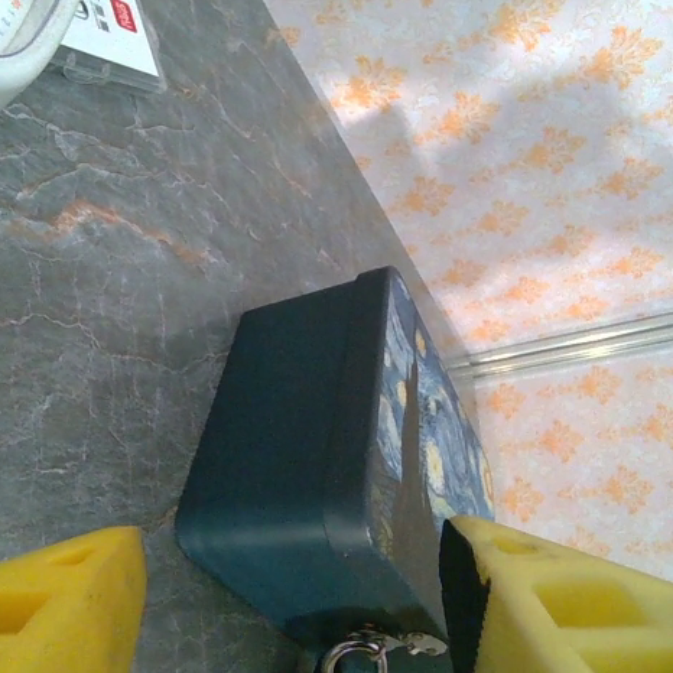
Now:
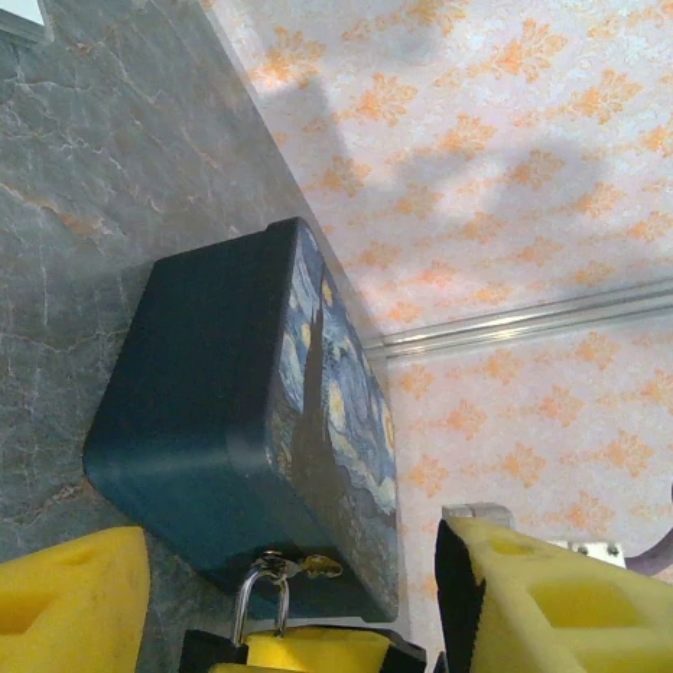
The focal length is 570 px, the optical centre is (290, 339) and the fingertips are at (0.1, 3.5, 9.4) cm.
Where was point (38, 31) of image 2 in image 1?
[152, 81]
